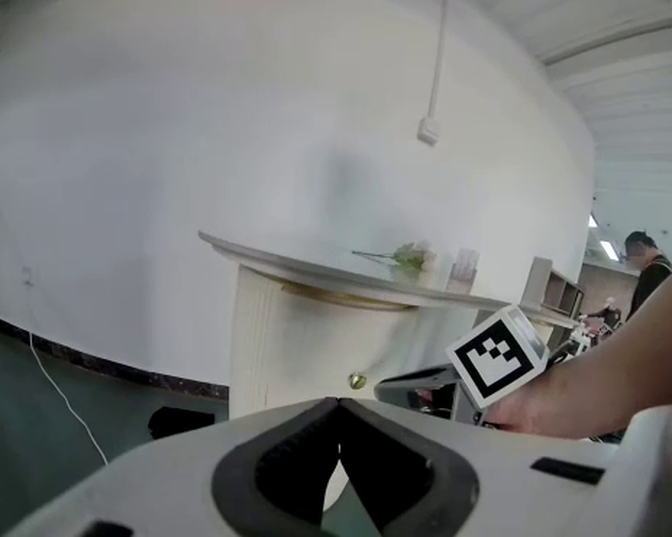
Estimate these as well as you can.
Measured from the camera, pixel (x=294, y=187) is 76 cm away.
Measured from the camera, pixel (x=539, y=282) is 110 cm away.
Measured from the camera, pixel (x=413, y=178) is 86 cm away.
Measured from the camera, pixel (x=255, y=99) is 67 cm away.
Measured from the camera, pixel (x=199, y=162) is 67 cm away.
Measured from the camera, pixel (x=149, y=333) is 71 cm away.
